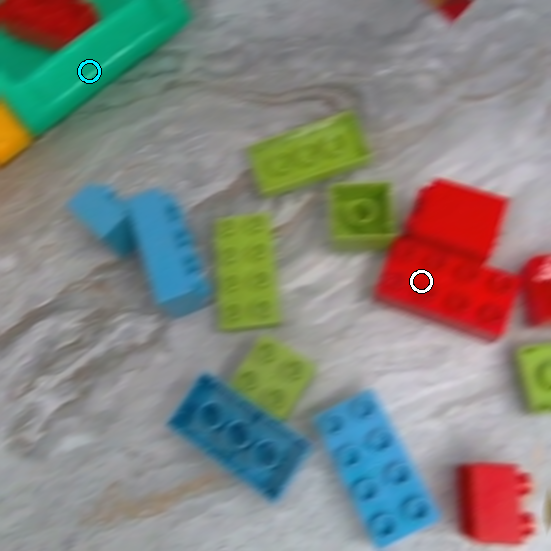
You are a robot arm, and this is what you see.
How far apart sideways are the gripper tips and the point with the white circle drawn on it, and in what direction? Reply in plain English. Roughly 8.1 cm right.
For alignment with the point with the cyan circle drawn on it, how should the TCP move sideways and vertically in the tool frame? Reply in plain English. 9.9 cm left and 3.1 cm up should do it.
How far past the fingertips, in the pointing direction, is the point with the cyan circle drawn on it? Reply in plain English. Roughly 28.6 cm.
